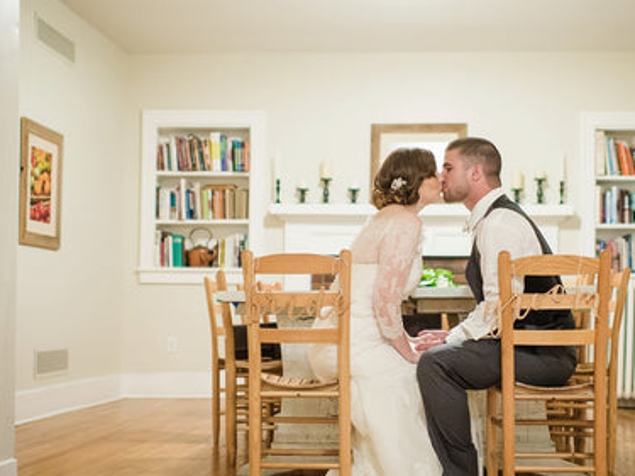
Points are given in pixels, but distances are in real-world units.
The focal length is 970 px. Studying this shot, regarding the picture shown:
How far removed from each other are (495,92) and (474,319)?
4723mm

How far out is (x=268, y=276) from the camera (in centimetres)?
735

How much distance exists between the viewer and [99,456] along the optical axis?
15.4 ft

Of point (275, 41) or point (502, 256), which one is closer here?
point (502, 256)

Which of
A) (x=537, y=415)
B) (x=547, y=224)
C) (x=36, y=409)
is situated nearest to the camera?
(x=537, y=415)

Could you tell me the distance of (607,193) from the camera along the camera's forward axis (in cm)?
765

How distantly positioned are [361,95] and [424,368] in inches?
188

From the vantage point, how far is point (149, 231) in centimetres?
811

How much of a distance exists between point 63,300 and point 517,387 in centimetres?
433

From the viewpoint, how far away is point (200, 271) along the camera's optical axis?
26.2 ft

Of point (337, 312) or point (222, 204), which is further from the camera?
point (222, 204)

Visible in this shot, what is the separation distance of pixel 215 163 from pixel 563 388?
5.10m

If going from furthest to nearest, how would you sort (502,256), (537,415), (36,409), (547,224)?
1. (547,224)
2. (36,409)
3. (537,415)
4. (502,256)

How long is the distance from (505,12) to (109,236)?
3.55m

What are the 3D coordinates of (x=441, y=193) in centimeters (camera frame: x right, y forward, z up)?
(50, 390, 18)

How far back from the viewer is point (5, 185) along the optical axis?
3.39 metres

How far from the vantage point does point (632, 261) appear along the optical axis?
7.58 m

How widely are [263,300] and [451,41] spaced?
4.71 metres

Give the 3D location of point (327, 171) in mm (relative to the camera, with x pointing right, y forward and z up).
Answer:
(82, 7663, 522)

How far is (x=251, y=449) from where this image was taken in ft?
11.1

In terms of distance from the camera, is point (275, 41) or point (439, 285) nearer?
point (439, 285)

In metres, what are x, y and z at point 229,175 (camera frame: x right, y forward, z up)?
(-0.72, 8.04, 0.52)

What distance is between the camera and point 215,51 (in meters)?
8.09
